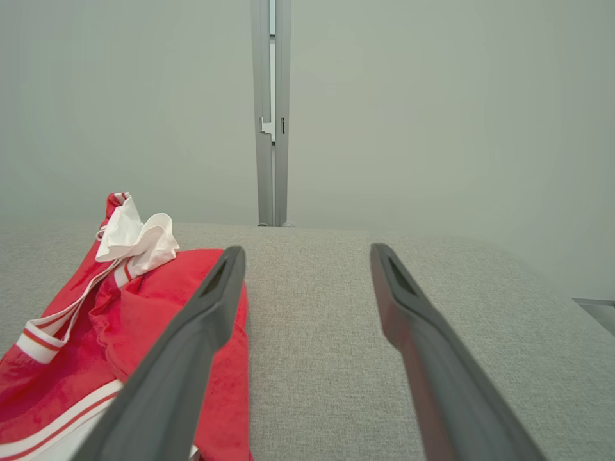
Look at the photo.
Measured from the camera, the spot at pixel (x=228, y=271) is 92 mm away.
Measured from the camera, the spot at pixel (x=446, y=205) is 789 mm away.
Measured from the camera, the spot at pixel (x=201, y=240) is 451 mm away.
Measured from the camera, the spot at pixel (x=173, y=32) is 644 mm away.
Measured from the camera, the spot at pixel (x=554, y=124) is 696 mm away.
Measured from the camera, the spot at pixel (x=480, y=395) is 61 mm away.
